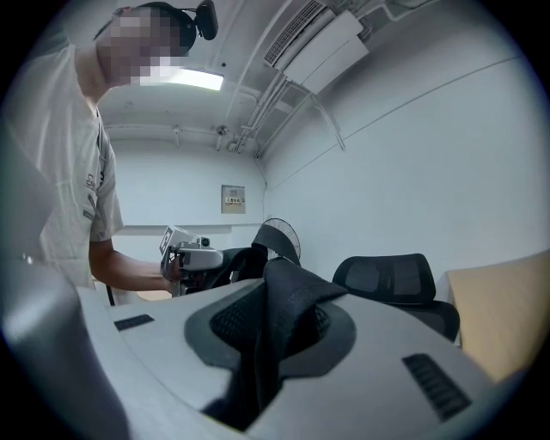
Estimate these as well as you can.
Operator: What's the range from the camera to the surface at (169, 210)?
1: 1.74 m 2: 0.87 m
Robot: 1: 1.74 m
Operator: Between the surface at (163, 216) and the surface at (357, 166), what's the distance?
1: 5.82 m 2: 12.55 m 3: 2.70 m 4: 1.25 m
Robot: 3: 2.70 m
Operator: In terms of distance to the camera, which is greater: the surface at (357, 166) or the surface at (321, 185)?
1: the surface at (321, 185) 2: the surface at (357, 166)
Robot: 1: the surface at (321, 185)
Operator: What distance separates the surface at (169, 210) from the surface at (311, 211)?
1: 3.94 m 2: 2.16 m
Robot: 2: 2.16 m
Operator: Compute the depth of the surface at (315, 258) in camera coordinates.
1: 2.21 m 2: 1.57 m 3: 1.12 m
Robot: 2: 1.57 m
